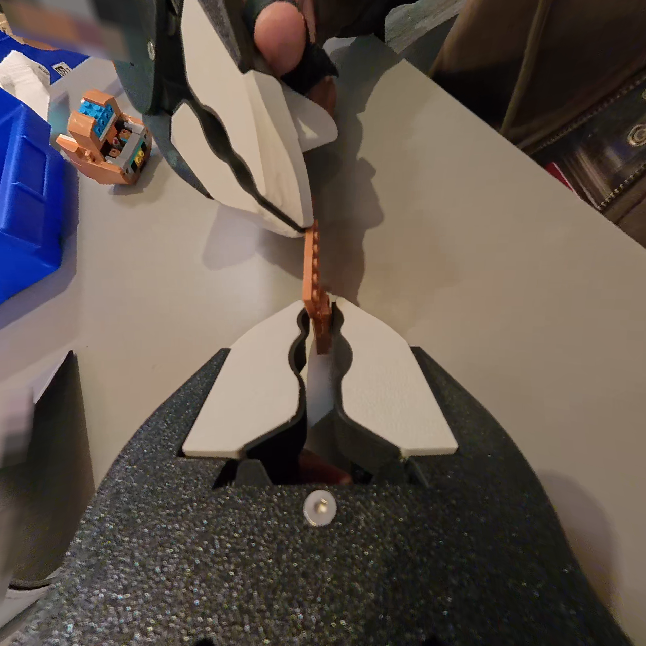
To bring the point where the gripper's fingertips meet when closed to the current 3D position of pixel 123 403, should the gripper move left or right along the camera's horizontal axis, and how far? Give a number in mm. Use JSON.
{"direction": "left", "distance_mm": 135}

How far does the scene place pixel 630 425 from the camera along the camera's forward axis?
0.351 ft

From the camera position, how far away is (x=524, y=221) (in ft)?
0.480

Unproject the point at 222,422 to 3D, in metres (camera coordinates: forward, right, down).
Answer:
(0.070, -0.026, 0.026)

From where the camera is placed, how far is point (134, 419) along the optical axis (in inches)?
6.98

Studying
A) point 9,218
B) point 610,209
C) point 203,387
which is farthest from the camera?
point 9,218

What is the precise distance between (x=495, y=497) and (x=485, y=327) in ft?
0.321

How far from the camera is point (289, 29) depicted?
100 millimetres

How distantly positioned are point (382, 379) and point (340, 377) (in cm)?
6.6

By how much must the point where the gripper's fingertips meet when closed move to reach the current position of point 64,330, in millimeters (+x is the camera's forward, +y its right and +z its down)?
(84, -217, 15)

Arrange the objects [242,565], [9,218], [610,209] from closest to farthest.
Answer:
[242,565] → [610,209] → [9,218]

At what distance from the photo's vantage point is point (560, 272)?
13.3 cm

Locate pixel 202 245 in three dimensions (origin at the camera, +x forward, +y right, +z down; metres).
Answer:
(0.214, -0.096, -0.062)

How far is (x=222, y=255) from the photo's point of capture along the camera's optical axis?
0.670ft

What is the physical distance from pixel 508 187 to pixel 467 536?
0.178 metres

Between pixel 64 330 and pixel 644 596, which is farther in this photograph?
pixel 64 330

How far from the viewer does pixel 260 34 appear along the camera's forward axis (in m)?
0.100

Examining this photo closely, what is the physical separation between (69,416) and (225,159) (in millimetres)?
209

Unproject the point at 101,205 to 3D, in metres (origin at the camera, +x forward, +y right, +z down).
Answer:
(0.277, -0.226, -0.121)

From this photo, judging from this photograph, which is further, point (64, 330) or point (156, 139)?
point (64, 330)

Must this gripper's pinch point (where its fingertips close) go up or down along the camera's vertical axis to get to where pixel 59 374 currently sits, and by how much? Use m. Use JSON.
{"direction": "down", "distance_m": 0.050}

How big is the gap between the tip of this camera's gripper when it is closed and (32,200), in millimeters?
301

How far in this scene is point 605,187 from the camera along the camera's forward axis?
0.138 meters

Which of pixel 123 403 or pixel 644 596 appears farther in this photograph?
pixel 123 403

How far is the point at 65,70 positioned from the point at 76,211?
1.974 ft

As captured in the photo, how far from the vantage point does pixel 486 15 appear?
149 mm

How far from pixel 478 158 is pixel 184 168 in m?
0.173
